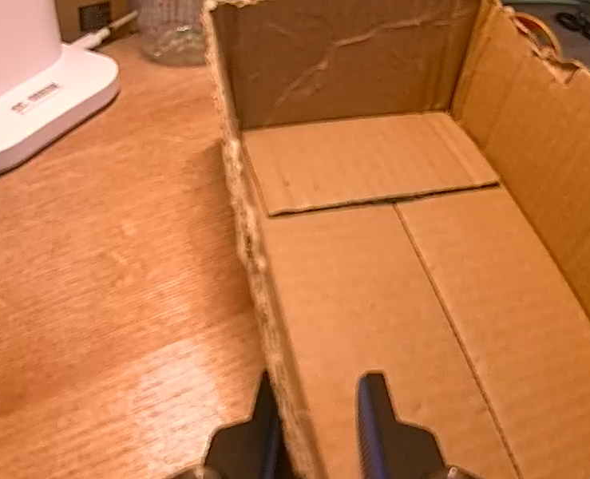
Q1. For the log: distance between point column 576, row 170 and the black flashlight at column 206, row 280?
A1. not in view

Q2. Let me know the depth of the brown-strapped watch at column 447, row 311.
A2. no brown-strapped watch in this image

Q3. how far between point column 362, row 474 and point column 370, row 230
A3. 91mm

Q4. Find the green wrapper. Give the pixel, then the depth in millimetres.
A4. no green wrapper visible

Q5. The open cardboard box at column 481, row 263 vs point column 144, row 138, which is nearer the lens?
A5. the open cardboard box at column 481, row 263

